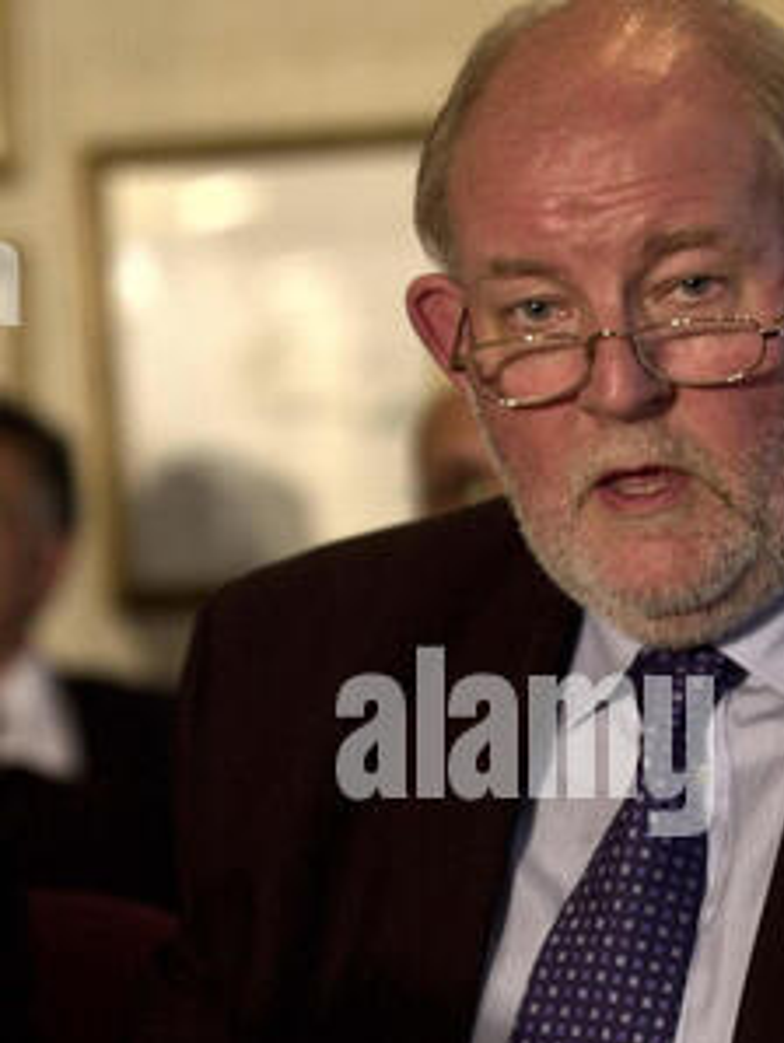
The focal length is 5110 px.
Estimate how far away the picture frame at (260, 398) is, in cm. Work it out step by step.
Opposite edges: (187, 143), (187, 608)
True span ≈ 29.9 cm
Span in pixels = 608 - 143 = 465 px
Depth = focal length * true span / span in pixels = 5110 * 29.9 / 465 = 328.6 cm
